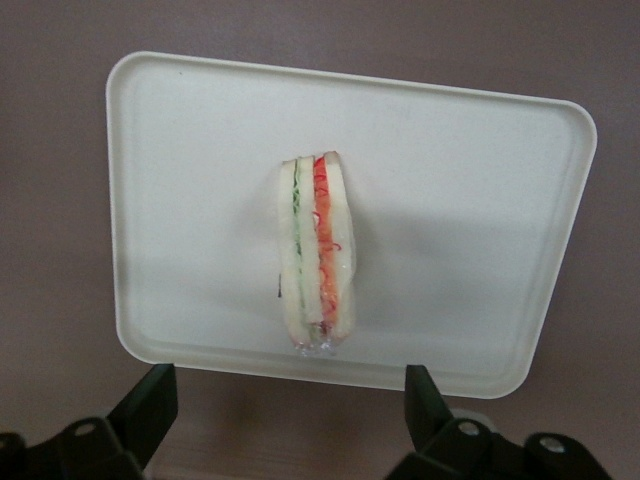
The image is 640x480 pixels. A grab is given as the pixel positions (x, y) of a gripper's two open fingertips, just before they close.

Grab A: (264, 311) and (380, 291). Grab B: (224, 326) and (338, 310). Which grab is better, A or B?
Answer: A

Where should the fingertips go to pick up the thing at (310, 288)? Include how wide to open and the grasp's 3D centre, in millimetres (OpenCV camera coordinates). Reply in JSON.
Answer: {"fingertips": [[267, 254], [368, 246]], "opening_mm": 74, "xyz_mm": [-4, 4, 284]}

